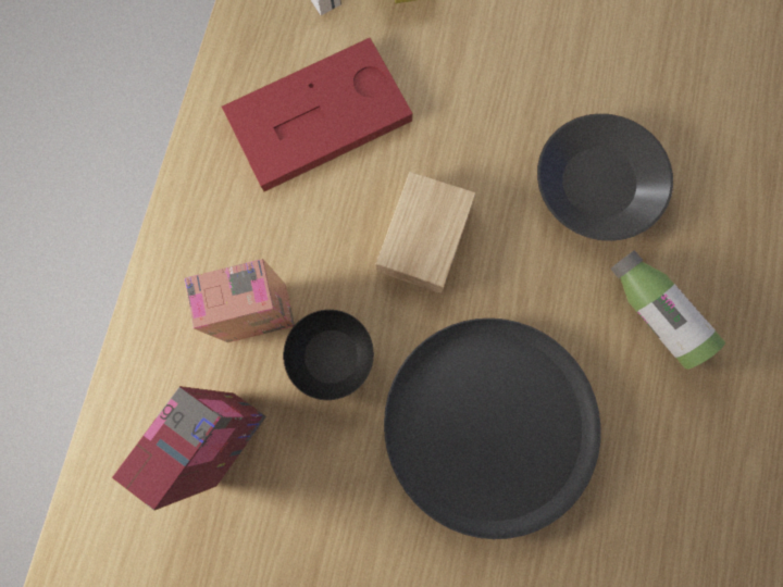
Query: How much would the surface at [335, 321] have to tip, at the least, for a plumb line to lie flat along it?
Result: 39°.
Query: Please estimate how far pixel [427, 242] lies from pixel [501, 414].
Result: 18.8 cm.
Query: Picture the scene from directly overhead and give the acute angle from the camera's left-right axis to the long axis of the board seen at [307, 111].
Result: 27°.
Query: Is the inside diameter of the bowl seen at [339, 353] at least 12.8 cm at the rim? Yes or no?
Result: No.
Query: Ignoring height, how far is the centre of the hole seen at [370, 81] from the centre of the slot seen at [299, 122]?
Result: 9.0 cm.
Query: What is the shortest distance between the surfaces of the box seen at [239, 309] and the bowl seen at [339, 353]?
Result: 0.5 cm.
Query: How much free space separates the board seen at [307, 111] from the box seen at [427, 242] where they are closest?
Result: 6.4 cm.
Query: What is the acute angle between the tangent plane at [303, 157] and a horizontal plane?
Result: 1°.
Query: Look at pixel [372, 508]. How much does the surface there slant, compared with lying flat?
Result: 0°.
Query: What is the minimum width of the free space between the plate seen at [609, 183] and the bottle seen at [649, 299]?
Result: 1.4 cm.
